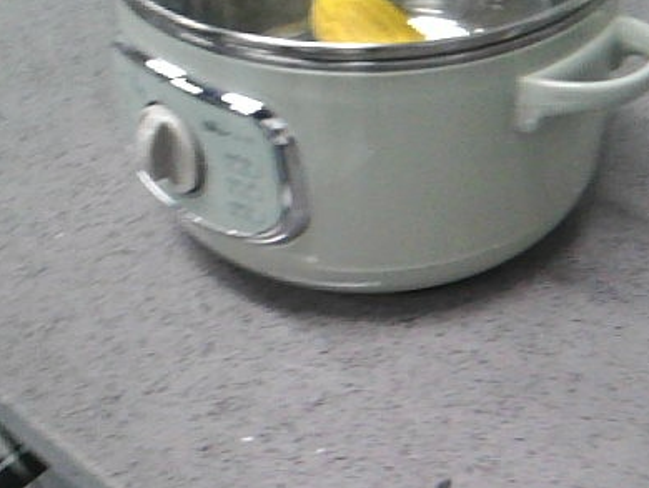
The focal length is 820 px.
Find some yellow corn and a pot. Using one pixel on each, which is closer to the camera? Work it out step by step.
Yellow corn: pixel (348, 12), depth ≈ 43.4 cm
Pot: pixel (351, 169), depth ≈ 33.8 cm
Compare the depths: 33.8 < 43.4
Closer to the camera: pot
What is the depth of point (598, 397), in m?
0.38
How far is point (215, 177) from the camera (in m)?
0.35
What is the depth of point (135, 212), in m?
0.46
